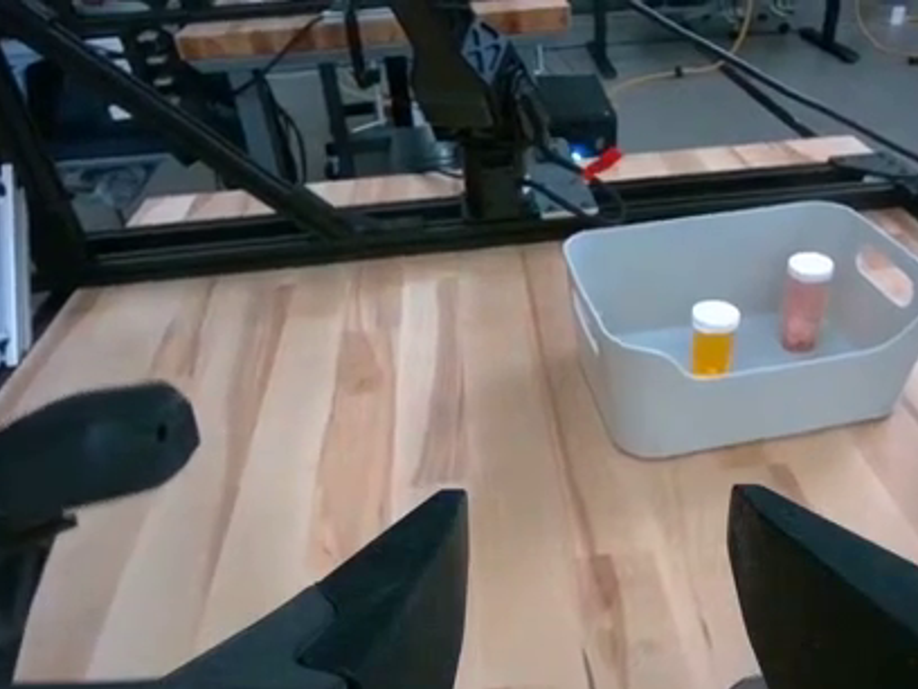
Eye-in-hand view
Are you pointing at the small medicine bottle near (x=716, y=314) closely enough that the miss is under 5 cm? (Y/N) N
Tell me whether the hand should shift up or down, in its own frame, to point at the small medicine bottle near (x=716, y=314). It's down in the gripper's frame.
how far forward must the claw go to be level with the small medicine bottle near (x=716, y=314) 311 mm from the fingertips.
